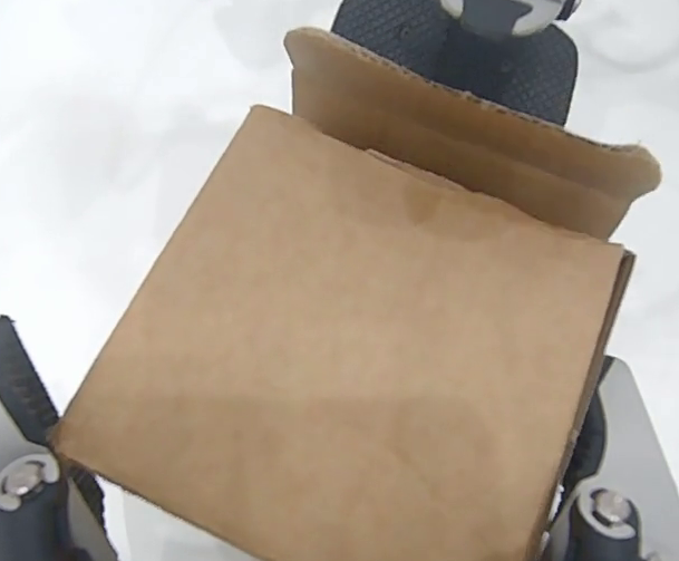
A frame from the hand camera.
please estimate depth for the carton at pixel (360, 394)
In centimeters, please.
approximately 8.7cm
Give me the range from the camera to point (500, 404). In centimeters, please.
approximately 8.8cm
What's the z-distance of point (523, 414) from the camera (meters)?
approximately 0.088m
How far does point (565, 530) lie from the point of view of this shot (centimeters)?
approximately 7.9cm
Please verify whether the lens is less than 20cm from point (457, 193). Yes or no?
yes
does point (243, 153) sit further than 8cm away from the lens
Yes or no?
yes
